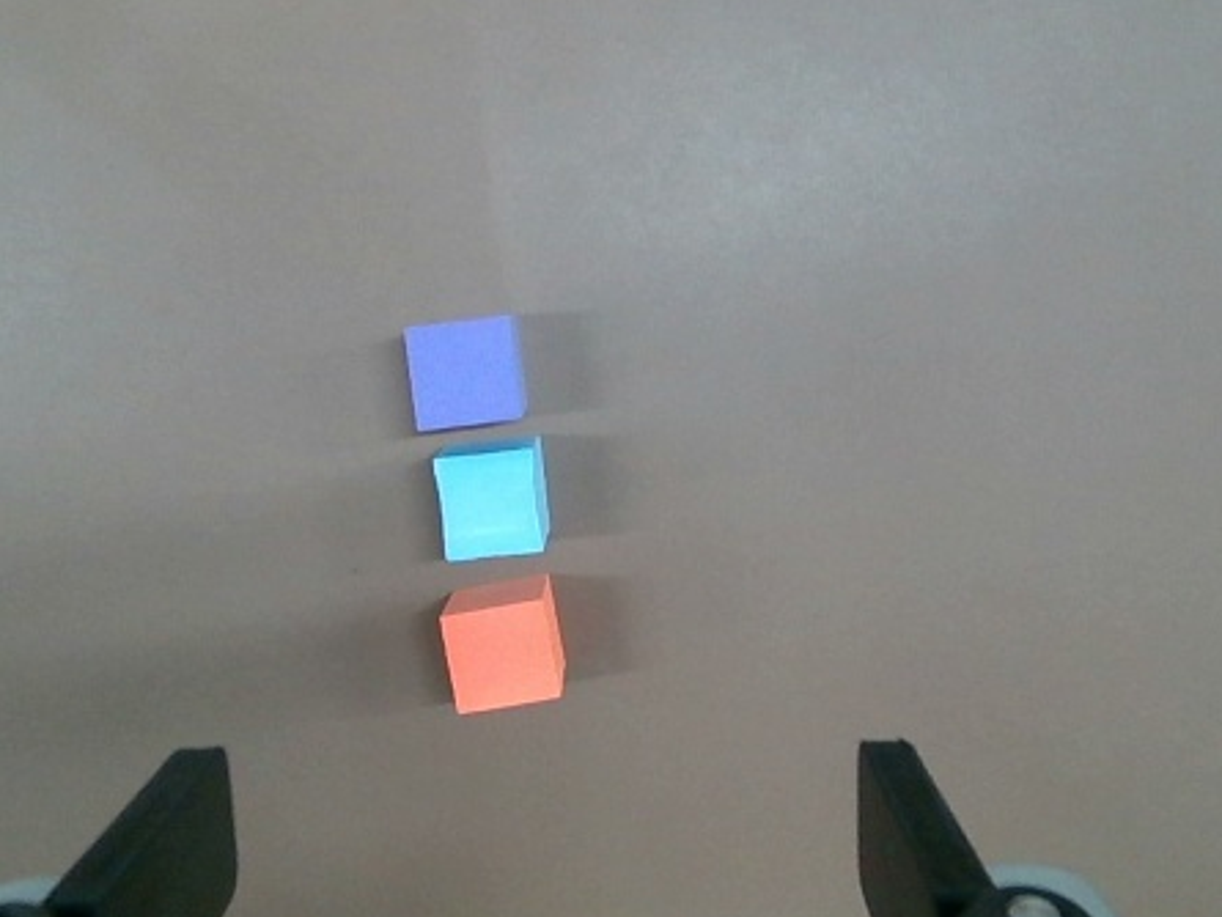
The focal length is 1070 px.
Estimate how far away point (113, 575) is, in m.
0.68
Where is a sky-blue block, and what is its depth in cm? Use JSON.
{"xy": [490, 481], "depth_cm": 61.5}
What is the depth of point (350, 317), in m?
0.67
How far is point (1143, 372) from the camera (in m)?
0.67
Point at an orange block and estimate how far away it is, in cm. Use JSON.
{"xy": [503, 630], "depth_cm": 62.2}
